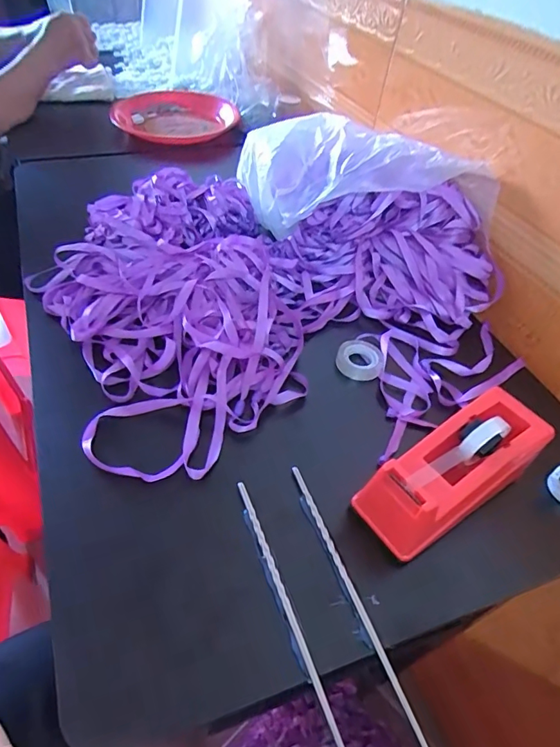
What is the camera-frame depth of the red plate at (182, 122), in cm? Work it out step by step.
Edge pixels: (110, 118), (240, 118)
Actual size across the line of sight: about 24.9 cm
Size in pixels = 240 - 110 = 130 px
Focal length: about 470 px
Distance = focal length * actual size / size in pixels = 470 * 24.9 / 130 = 90.0 cm
